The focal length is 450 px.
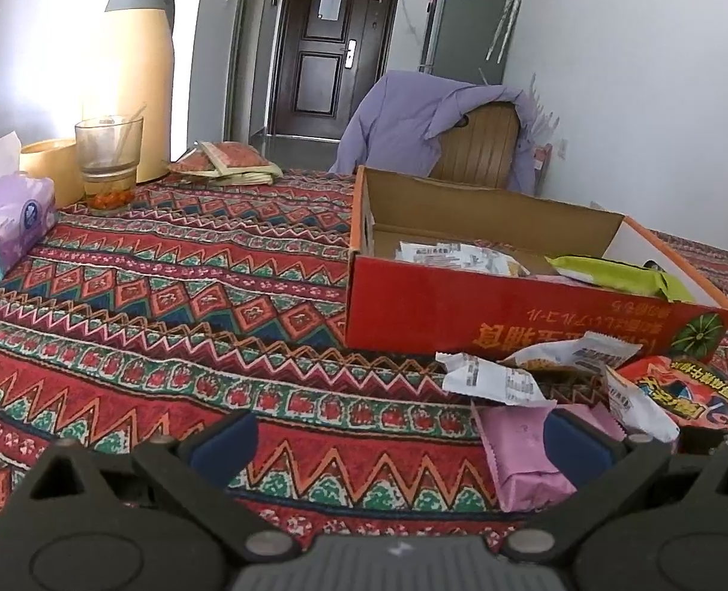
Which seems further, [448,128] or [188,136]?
[188,136]

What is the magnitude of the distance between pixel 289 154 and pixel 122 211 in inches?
139.34

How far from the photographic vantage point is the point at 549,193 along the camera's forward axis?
1.946 meters

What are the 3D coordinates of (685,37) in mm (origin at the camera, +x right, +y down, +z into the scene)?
(971, -815, 943)

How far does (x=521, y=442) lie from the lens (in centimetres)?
21.5

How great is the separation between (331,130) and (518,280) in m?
4.649

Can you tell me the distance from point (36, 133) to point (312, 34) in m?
2.912

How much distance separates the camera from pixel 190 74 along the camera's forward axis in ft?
7.653

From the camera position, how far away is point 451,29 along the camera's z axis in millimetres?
2619

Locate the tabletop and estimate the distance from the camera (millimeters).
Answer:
(167, 323), 297 millimeters

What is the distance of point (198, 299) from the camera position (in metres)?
0.325

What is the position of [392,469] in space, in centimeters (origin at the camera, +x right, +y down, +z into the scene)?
(1.4, 8.8, 21.7)

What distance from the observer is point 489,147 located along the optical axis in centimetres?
118.2

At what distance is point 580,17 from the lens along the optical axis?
1.627 metres

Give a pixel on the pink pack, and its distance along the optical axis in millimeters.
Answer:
(520, 455), 206 millimeters

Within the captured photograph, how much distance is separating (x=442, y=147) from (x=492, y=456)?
1.115 metres

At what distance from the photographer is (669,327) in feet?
0.949

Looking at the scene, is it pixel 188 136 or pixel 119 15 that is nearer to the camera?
pixel 119 15

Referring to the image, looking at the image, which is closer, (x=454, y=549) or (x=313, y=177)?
(x=454, y=549)
